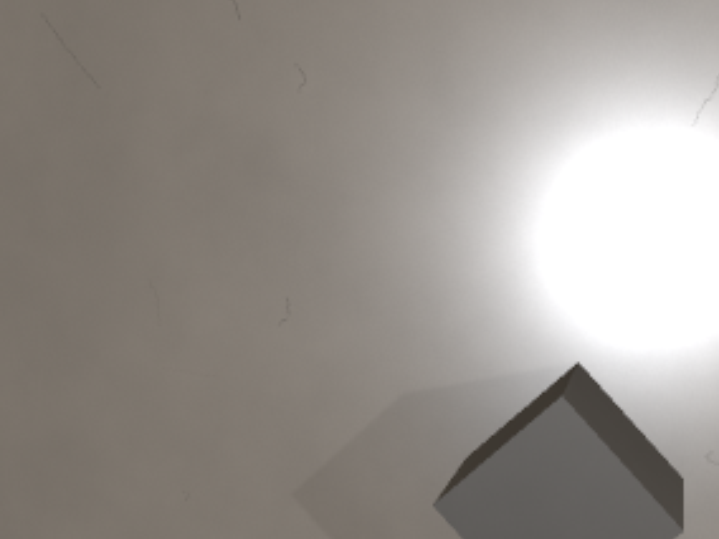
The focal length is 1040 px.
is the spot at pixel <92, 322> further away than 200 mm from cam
Yes
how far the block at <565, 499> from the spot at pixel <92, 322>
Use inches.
Around 6.7 in
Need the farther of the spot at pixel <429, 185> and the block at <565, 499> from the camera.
The spot at pixel <429, 185>
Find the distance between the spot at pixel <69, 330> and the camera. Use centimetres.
Around 34.9 cm
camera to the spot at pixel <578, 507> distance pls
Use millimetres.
Around 259 mm
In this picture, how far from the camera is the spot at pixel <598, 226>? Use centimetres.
Around 29.6 cm
